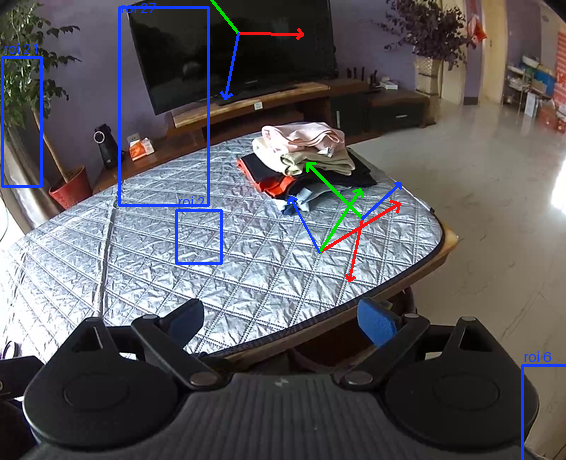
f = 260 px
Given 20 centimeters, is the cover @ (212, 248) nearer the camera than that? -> Nope.
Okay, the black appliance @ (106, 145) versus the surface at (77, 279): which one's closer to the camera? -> That would be the surface at (77, 279).
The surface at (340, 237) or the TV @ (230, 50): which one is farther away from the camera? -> My answer is the TV @ (230, 50).
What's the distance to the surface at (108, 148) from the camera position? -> About 118.6 centimeters.
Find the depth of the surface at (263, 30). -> Maybe 110.8 centimeters.
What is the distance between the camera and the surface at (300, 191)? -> Around 49.1 centimeters.
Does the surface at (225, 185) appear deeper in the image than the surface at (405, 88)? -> Nope.
